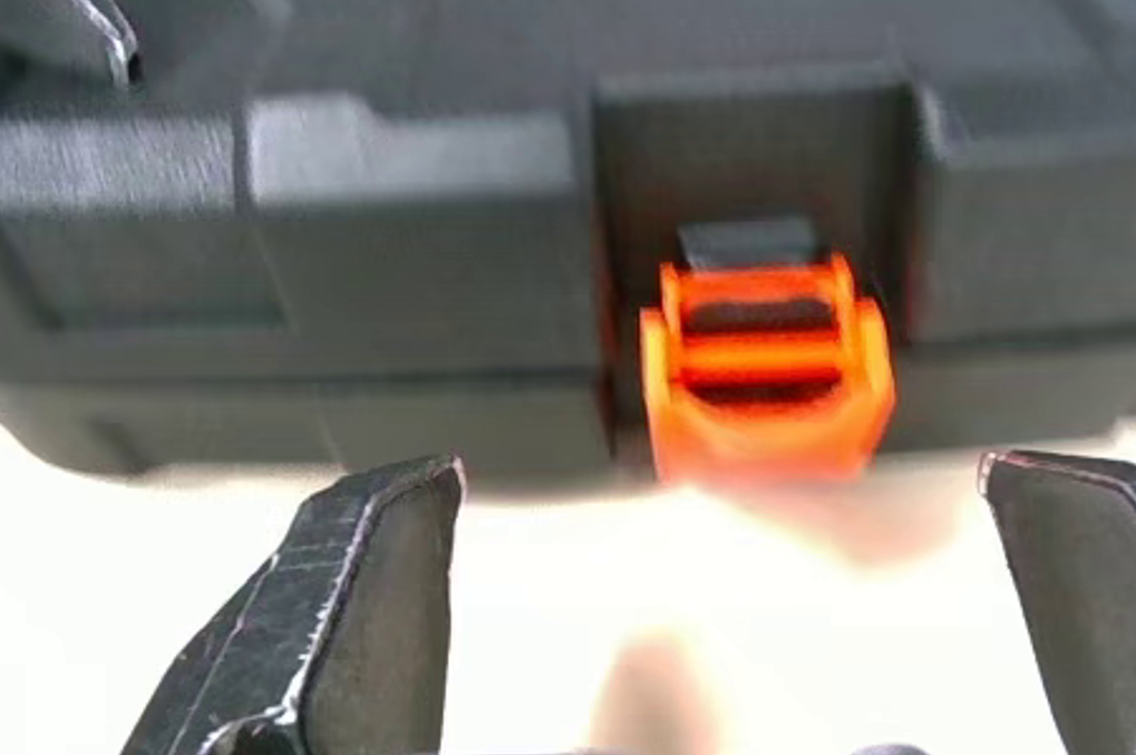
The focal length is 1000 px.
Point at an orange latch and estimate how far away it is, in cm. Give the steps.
Position in the image: (751, 398)
Endpoints: (643, 376), (889, 365)
Apparent span = √((889 − 643)² + (376 − 365)²) = 246 px
True span ≈ 3.0 cm
Depth = focal length × true span ÷ apparent span = 1000 × 3.0 ÷ 246 = 12.2 cm
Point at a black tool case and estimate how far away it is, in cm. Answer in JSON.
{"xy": [1127, 122], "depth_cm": 11.6}
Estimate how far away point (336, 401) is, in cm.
13.4
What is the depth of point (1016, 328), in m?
0.132
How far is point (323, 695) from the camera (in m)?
0.062
